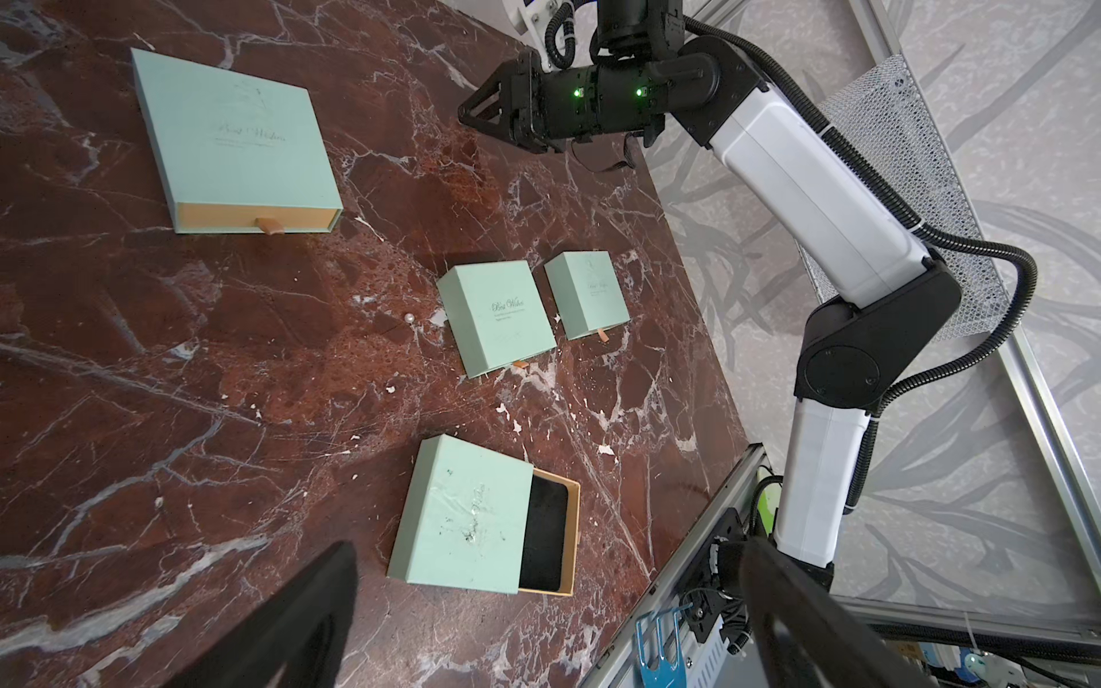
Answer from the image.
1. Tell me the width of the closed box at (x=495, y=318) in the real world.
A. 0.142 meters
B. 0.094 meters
B
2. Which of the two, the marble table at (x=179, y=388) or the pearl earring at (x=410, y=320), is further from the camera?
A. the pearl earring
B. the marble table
A
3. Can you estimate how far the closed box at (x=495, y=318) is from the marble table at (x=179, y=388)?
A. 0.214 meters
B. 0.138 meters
A
